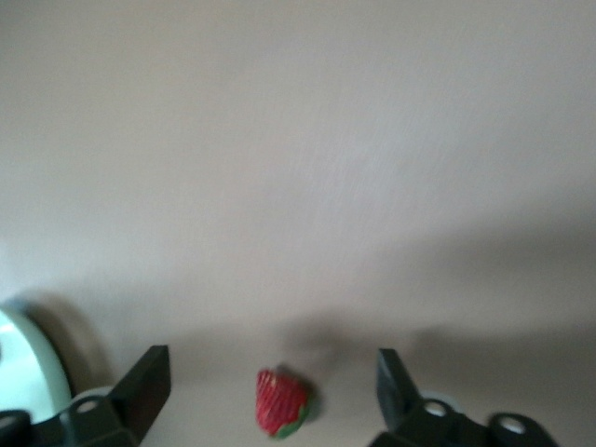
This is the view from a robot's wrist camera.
[INFO] viewer distance to the berry: 19.8 cm
